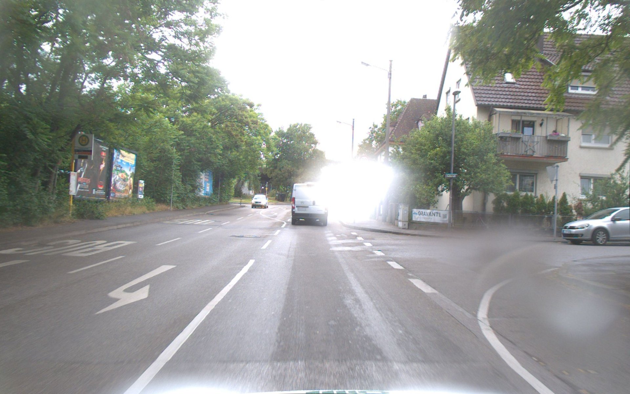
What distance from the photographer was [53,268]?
35.0 ft

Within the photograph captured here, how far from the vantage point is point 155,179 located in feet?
115

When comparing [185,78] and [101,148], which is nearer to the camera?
[185,78]

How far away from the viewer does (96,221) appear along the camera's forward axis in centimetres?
2268

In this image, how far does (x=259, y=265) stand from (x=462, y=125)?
54.5ft

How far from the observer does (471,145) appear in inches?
963

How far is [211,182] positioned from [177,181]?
57.1ft

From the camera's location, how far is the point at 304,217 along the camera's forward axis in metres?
28.6

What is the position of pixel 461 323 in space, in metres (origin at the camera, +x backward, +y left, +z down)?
(-6.74, -1.80, 1.57)

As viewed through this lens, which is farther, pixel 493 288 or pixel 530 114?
pixel 530 114

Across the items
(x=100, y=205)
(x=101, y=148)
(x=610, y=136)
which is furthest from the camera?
(x=101, y=148)

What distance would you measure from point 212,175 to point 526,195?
115 ft

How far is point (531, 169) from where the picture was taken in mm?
28211

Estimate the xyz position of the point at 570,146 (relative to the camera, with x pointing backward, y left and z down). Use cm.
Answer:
(-2826, -1336, -241)

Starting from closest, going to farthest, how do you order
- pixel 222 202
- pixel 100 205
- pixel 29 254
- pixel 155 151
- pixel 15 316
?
pixel 15 316 < pixel 29 254 < pixel 100 205 < pixel 155 151 < pixel 222 202

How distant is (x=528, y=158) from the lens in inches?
1059

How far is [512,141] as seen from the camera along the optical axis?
2691 centimetres

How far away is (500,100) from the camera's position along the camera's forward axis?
2829cm

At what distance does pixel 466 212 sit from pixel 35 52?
18.3 meters

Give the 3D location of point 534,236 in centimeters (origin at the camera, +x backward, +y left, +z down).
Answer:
(-2409, -975, 184)

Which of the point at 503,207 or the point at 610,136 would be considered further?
the point at 503,207

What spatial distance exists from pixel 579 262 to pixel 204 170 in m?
36.0

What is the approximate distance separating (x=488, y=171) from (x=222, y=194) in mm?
36334
